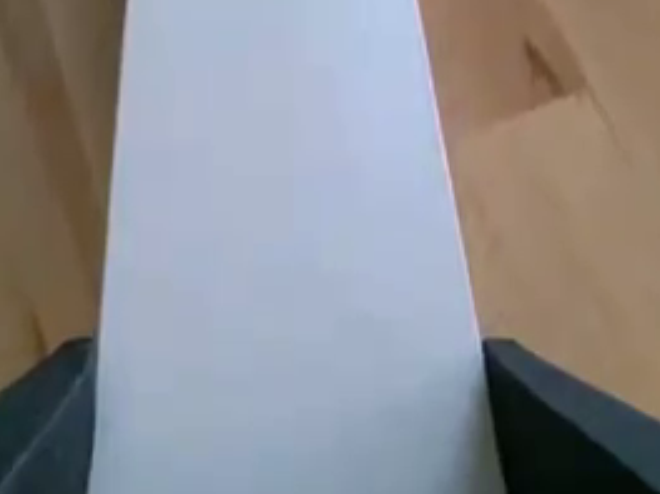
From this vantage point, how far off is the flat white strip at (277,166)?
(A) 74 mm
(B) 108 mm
B

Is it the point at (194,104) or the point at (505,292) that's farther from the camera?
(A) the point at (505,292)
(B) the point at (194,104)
A

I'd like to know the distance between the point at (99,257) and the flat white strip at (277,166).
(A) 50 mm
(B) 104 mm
B

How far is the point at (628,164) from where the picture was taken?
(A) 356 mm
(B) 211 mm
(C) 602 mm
B

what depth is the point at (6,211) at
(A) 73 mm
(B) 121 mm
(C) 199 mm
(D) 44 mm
C

